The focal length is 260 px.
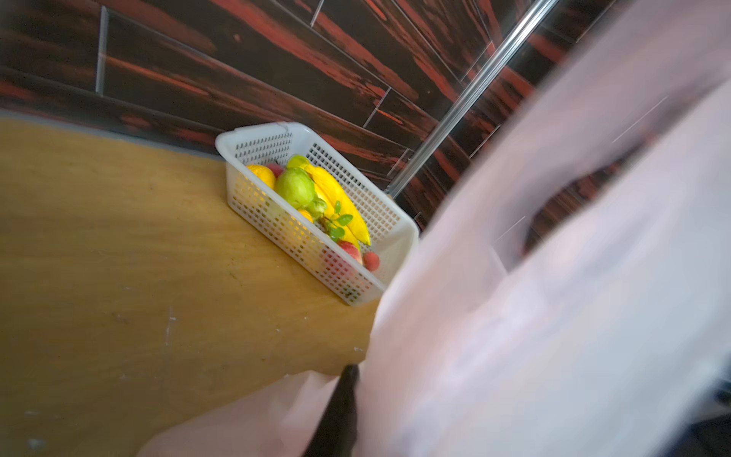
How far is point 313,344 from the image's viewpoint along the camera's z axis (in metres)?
0.367

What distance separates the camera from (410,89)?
2.091 feet

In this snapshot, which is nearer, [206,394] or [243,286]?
[206,394]

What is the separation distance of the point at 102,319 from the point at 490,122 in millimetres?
852

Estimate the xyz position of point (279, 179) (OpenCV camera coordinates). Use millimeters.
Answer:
(-151, -77, 398)

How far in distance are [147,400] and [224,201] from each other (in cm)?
27.9

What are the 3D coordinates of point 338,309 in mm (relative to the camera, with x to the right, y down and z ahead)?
(-65, 121, 434)

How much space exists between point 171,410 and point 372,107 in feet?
1.990

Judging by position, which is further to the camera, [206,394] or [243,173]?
[243,173]

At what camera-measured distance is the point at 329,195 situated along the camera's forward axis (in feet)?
1.713

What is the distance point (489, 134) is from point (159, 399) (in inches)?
32.68

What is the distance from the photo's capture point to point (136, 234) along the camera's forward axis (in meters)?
0.313

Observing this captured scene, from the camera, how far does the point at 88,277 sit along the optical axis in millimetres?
261

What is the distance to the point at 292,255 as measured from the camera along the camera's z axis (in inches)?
16.89

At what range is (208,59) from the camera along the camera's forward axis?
1.267ft

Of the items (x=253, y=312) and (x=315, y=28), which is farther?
(x=315, y=28)

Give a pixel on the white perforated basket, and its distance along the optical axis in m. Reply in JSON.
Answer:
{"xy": [276, 141], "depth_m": 0.494}

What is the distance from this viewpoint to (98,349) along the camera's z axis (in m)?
0.234
